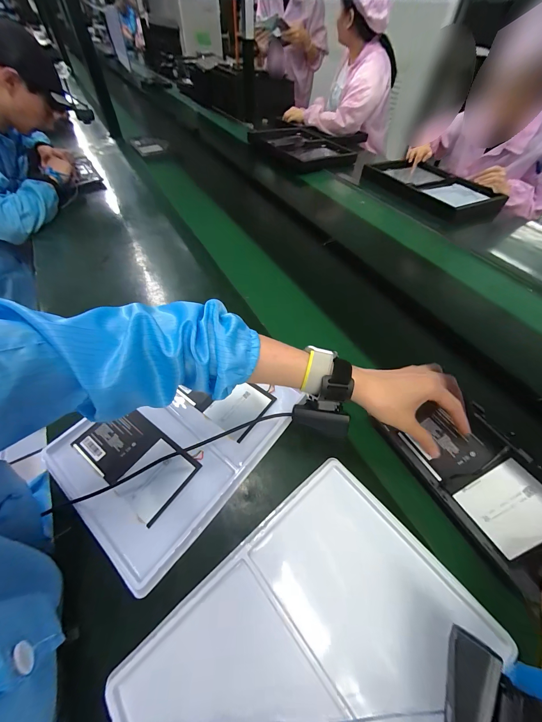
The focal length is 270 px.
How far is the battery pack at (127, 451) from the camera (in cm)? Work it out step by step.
Edges: (85, 430), (172, 502)
True span ≈ 16.0 cm
Span in the image = √((172 - 85)² + (502 - 430)²) = 113 px
Distance from the camera = focal length · true span / span in the image = 270 · 16.0 / 113 = 38.2 cm
